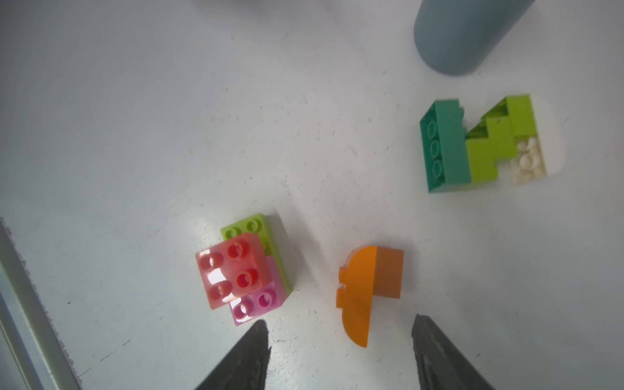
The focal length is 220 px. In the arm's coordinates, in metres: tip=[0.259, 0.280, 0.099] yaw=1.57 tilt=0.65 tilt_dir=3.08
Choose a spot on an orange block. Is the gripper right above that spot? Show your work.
Orange block: at (371, 275)
Spot straight below the gripper: (328, 291)
Gap right in the image ≈ 0.029 m
Gap up in the image ≈ 0.015 m
Image right, in the arm's axes = (cos(yaw), sin(yaw)) = (cos(1.57), sin(1.57)) = (0.001, 1.000)
Image up, in the arm's axes = (-sin(yaw), cos(yaw)) = (-1.000, 0.001)
Move = gap right * image right + gap up * image up = 0.029 * (0.001, 1.000) + 0.015 * (-1.000, 0.001) = (-0.015, 0.029) m
Goal = tip + move = (0.259, 0.280) + (-0.015, 0.029) = (0.244, 0.309) m
Length of the move = sqrt((-0.015)^2 + 0.029^2) = 0.033 m
Lined up (within 0.02 m)? 0.033 >= 0.02, so no
